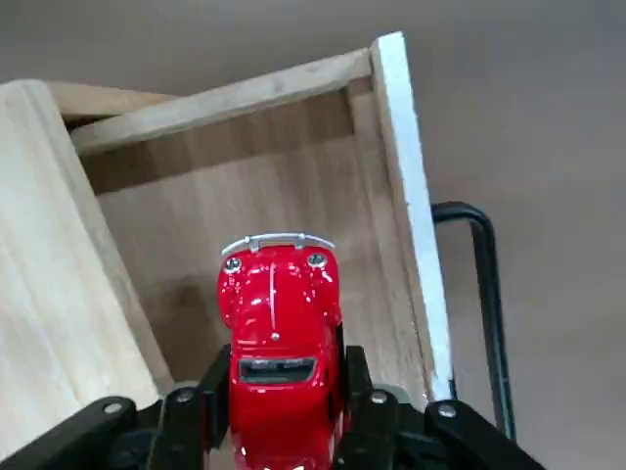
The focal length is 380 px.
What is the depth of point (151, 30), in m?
0.30
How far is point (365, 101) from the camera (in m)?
0.16
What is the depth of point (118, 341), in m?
0.15
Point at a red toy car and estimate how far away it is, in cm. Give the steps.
Pixel: (277, 289)
Edges: (230, 355), (343, 348)
Size in the image = √((343 - 230)² + (355 - 348)²) = 113 px
Real size ≈ 3.9 cm
Depth = focal length · real size / size in the image = 380 · 3.9 / 113 = 13.1 cm
